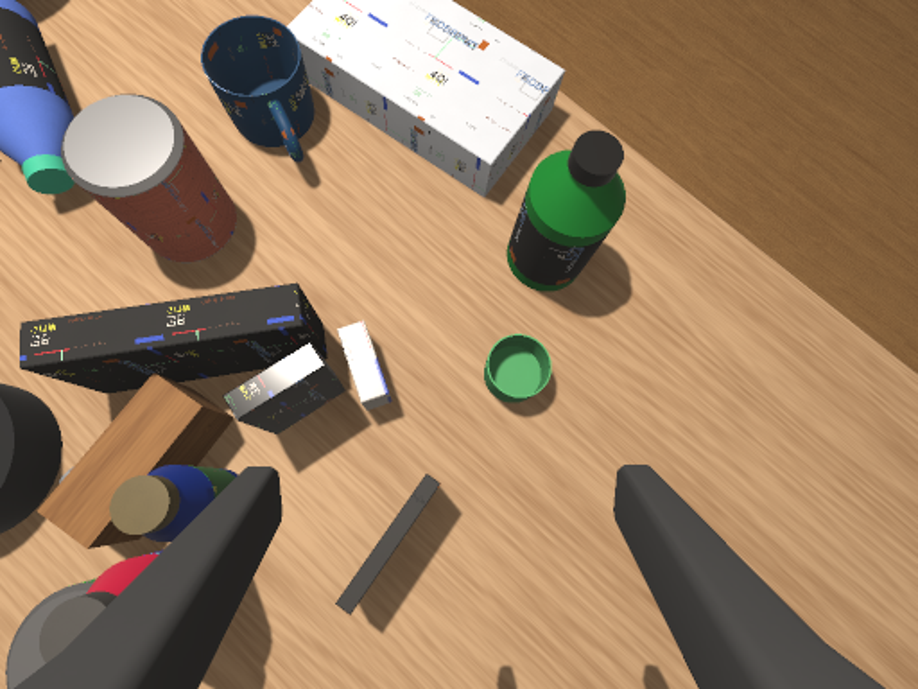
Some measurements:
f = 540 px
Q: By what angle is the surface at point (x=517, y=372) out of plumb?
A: 90 degrees.
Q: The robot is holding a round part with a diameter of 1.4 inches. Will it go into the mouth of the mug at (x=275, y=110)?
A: Yes.
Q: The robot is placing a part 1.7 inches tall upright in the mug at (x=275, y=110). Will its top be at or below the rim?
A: Yes.
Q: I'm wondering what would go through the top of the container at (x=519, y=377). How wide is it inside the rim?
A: 1.8 inches.
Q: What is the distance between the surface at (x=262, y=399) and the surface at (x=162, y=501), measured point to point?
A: 2.9 inches.
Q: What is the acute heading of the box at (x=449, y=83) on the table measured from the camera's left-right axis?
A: 35 degrees.
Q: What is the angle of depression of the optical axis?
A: 75 degrees.
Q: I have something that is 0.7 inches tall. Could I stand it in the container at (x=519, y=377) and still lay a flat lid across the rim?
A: Yes.
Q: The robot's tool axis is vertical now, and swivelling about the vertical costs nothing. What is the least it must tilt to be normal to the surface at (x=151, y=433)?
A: 0 degrees.
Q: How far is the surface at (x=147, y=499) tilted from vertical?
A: 90 degrees.
